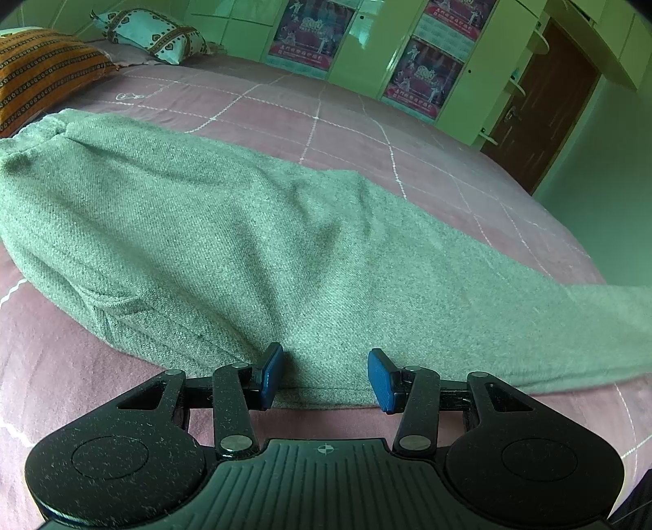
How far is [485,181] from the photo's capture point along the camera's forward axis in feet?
2.43

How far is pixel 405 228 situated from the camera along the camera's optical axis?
0.29 metres

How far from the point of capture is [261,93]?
0.56m

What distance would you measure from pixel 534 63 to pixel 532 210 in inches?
86.73

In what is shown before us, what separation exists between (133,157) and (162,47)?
29.56 inches

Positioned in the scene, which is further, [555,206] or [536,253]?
[555,206]

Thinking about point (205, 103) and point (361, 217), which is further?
point (205, 103)

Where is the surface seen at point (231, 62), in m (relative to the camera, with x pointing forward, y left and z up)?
(0.848, 0.320, 0.759)

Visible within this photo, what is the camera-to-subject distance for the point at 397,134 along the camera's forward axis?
69.0 centimetres

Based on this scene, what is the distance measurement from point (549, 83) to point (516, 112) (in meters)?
0.52

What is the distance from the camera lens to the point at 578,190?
2.05 meters

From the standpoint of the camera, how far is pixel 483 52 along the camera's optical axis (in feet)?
4.52

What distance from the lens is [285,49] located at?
4.741 ft

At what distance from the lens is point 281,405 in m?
0.14

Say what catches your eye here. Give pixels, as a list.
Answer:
- pink bedspread [407,138]
- orange patterned pillow [36,69]

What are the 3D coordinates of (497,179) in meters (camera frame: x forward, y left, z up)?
(0.864, -0.574, 0.331)

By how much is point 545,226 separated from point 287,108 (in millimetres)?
729

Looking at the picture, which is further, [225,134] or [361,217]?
[225,134]
